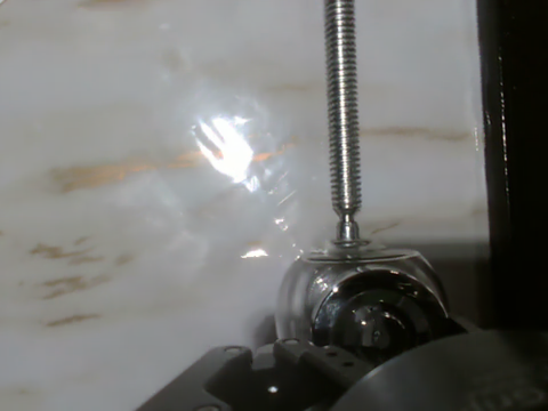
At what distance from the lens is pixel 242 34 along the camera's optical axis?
27.8 centimetres

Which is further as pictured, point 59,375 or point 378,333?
point 59,375

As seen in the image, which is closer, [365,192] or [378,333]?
[378,333]

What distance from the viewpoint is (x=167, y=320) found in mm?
278

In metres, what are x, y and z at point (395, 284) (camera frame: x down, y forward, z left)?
(0.030, 0.191, -0.045)

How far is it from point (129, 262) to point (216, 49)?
0.122 m

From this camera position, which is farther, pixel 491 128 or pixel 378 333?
pixel 491 128

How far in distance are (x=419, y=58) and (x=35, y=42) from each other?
0.204 metres

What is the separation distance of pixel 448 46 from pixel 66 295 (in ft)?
0.799

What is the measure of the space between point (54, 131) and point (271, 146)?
0.115 meters

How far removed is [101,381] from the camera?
0.913 feet

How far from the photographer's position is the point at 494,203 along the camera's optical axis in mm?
275

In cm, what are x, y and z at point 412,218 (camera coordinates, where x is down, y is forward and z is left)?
(0.7, 27.8, -7.5)

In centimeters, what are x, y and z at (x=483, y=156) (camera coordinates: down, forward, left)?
(-2.6, 27.8, -11.4)

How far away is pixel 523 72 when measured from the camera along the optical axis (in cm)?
26.6

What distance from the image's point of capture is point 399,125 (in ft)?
0.910

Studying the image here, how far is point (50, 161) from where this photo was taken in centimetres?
27.8

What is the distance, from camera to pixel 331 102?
0.263m

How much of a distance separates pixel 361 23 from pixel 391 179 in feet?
0.280

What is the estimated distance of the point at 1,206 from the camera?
27.9 cm

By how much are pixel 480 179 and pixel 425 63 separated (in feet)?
0.229
